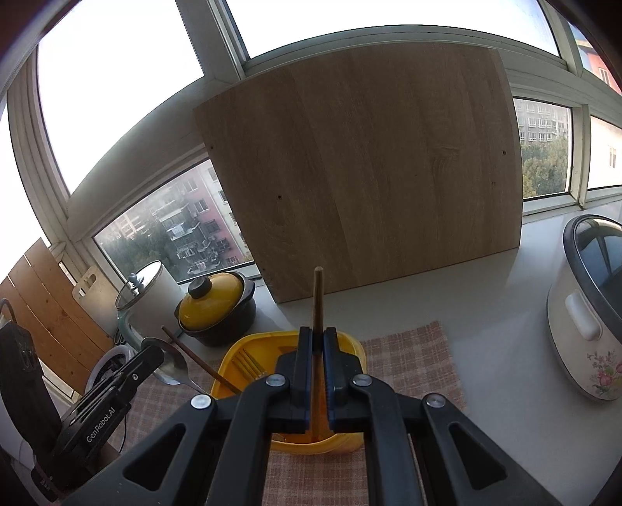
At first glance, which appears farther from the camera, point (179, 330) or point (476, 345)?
point (179, 330)

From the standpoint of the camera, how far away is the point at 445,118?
0.279 meters

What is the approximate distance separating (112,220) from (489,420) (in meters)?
0.919

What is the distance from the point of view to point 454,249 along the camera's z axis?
400mm

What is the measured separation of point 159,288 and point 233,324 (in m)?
0.218

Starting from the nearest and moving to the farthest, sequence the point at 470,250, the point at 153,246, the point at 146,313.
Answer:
the point at 470,250
the point at 146,313
the point at 153,246

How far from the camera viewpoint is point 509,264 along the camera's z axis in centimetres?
36.0

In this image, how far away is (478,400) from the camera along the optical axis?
0.221 m

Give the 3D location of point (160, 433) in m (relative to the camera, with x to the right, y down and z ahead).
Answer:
(-0.043, 0.045, 0.045)

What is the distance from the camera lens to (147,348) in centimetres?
16.4

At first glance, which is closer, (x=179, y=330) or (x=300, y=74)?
(x=300, y=74)

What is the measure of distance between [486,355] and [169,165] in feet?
2.108

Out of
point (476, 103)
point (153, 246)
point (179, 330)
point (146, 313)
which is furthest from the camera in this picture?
point (153, 246)

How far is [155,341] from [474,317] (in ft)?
1.394

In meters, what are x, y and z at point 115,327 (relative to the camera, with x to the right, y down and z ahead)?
(-0.687, 0.196, 0.604)

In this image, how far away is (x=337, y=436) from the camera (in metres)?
0.144

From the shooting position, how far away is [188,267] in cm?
63.5

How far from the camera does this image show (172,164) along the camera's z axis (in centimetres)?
38.4

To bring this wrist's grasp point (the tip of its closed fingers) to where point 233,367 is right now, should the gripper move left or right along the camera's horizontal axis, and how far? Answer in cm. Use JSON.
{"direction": "left", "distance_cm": 8.8}

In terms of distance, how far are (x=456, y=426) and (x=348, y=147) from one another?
36.1cm

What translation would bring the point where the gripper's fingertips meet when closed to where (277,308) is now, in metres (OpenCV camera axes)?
(-0.074, 0.041, 0.358)

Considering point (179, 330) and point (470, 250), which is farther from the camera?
point (179, 330)

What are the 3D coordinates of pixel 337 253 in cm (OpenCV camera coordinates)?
(4.4, -3.0, 42.5)

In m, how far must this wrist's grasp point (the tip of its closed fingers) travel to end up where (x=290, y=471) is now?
0.248

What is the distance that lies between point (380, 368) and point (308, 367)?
0.267 meters

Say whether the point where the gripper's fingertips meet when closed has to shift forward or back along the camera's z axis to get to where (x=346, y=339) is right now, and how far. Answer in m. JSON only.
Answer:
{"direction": "forward", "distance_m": 0.081}

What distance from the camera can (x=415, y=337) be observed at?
33.2 cm
